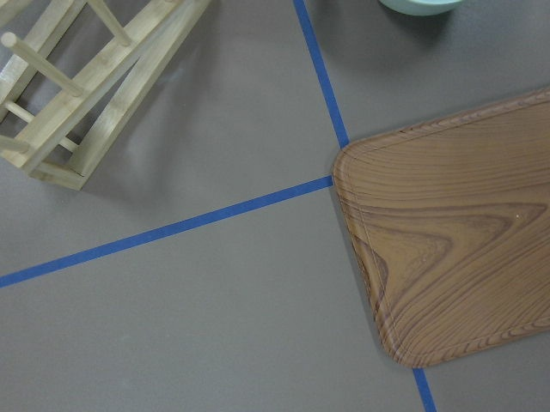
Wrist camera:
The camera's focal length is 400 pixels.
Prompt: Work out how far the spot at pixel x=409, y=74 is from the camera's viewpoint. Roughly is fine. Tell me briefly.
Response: Looks like 39 cm.

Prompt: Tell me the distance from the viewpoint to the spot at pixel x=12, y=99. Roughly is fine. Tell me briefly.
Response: The camera is 38 cm from the spot at pixel x=12, y=99.

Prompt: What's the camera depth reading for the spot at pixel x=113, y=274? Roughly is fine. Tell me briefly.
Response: 38 cm from the camera.

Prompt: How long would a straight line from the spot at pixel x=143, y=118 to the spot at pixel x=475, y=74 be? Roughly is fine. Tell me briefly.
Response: About 33 cm, straight-line.

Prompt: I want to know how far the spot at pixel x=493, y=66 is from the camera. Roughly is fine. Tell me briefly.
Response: 39 cm from the camera.

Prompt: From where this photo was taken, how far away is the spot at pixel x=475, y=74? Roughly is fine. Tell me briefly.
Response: It's 39 cm away.

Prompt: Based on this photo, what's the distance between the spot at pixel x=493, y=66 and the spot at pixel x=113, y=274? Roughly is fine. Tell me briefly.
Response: ~42 cm

